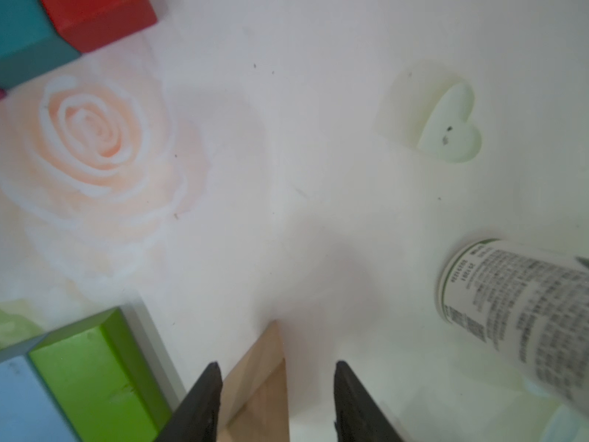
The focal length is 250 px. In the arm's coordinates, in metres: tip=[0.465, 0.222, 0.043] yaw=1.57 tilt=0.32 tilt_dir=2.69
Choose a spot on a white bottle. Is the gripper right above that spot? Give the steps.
White bottle: pixel (541, 318)
Going straight down, the gripper lands at: (269, 324)
Gap right in the image ≈ 0.091 m
Gap up in the image ≈ 0.023 m
Image right, in the arm's axes = (cos(yaw), sin(yaw)) = (cos(1.57), sin(1.57)) = (0.001, 1.000)
Image up, in the arm's axes = (-sin(yaw), cos(yaw)) = (-1.000, 0.001)
Move = gap right × image right + gap up × image up = 0.091 × (0.001, 1.000) + 0.023 × (-1.000, 0.001) = (-0.023, 0.091) m
Target = tip + move = (0.465, 0.222) + (-0.023, 0.091) = (0.442, 0.313) m
Length of the move = √((-0.023)² + 0.091²) = 0.094 m
Lined up (within 0.02 m)? 0.094 ≥ 0.02, so no
